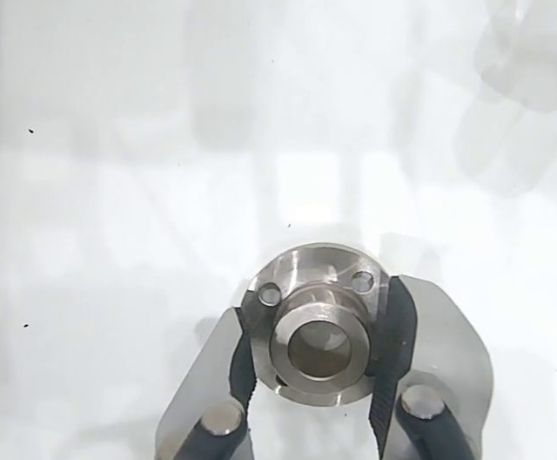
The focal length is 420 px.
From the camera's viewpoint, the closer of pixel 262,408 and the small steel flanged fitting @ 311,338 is the small steel flanged fitting @ 311,338.
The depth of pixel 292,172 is 137 mm.
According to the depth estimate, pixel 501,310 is 133 mm from the camera.
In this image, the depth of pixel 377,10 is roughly 126 mm.
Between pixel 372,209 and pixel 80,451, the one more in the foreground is pixel 372,209.
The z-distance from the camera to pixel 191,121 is 140 mm.
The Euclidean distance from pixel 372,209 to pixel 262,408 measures 85 mm.
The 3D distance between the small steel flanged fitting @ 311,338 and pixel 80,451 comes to 118 mm.
